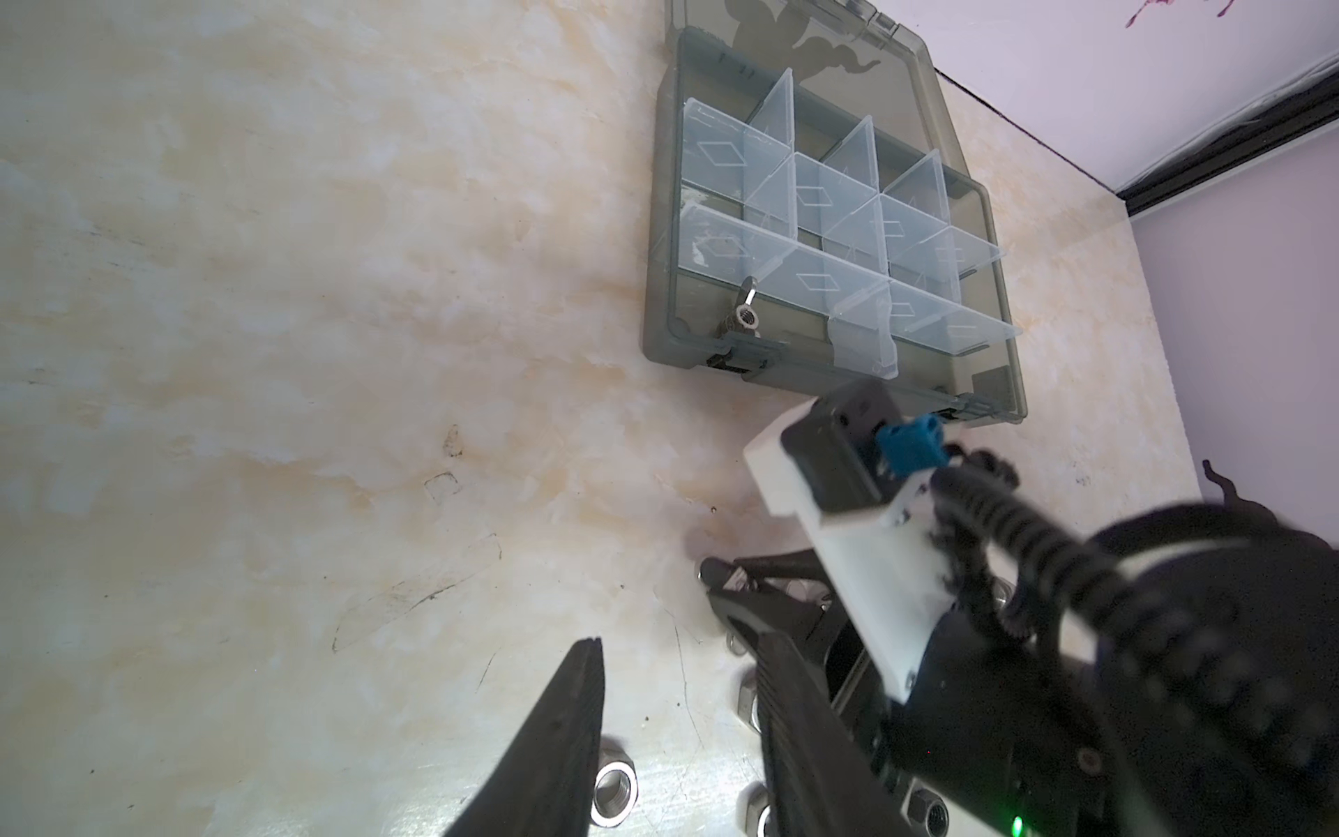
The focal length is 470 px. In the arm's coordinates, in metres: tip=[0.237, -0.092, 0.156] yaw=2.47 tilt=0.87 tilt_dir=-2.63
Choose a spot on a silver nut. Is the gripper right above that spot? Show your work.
Silver nut: at (616, 774)
Where the gripper would land: (543, 610)
Error right in the picture ≈ 0.037 m
Error up in the picture ≈ -0.065 m
Picture right, in the arm's axes = (cos(yaw), sin(yaw)) = (cos(2.47), sin(2.47)) = (-0.783, 0.622)
Picture up, in the arm's axes = (-sin(yaw), cos(yaw)) = (-0.622, -0.783)
Move = error right · picture right + error up · picture up = 0.037 · (-0.783, 0.622) + (-0.065) · (-0.622, -0.783) = (0.011, 0.074) m
Target = tip + move = (0.237, -0.092) + (0.011, 0.074) = (0.248, -0.018) m
Length of the move = √(0.011² + 0.074²) = 0.075 m
Lined up (within 0.02 m)? 0.075 ≥ 0.02, so no
